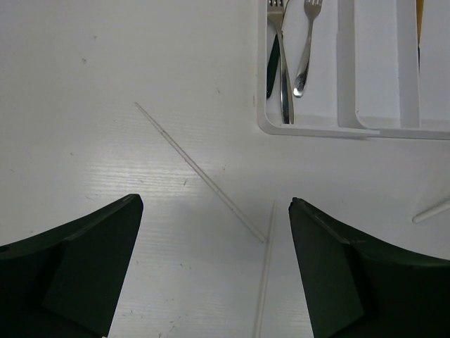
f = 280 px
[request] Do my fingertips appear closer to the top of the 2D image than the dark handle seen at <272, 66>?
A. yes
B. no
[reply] B
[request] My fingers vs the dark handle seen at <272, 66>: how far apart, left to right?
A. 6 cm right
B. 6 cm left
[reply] A
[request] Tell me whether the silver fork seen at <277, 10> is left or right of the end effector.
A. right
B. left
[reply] A
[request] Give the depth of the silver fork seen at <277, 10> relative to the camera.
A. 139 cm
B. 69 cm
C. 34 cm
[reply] C
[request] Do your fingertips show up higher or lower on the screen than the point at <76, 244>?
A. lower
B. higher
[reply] B
